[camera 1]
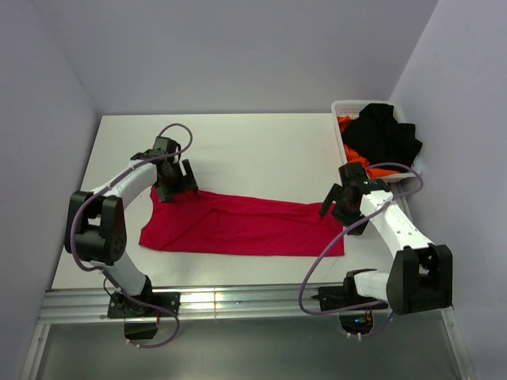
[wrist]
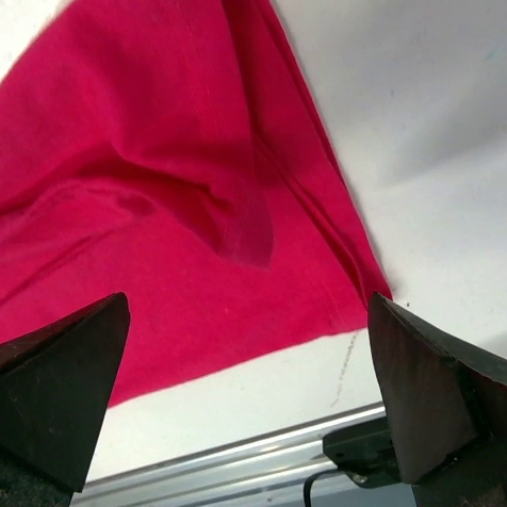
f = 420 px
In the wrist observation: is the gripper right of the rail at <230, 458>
Yep
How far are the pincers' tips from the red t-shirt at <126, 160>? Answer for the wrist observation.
The red t-shirt at <126, 160> lies roughly 8.2 centimeters from the fingertips.
